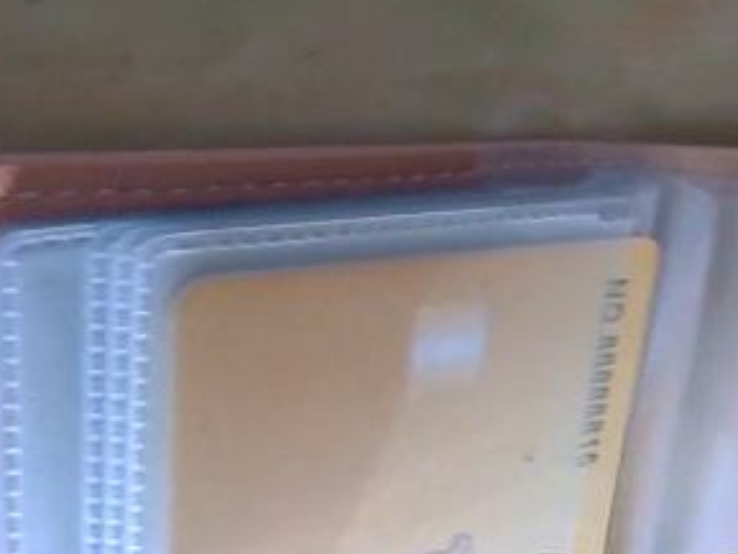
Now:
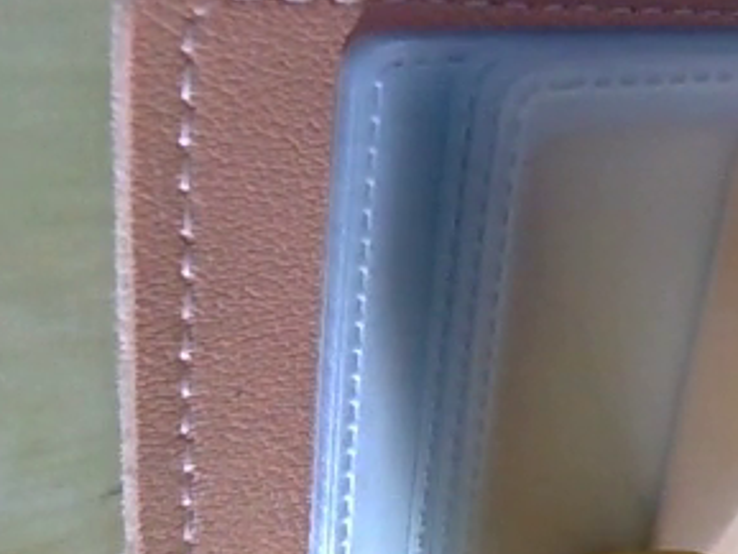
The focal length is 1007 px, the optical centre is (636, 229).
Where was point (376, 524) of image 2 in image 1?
out of view
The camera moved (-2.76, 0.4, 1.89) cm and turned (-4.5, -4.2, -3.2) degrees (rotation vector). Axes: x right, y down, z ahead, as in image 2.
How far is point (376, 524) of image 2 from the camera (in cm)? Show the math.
Match in image 1: out of view, so can't triangulate
Depth: about 7.5 cm
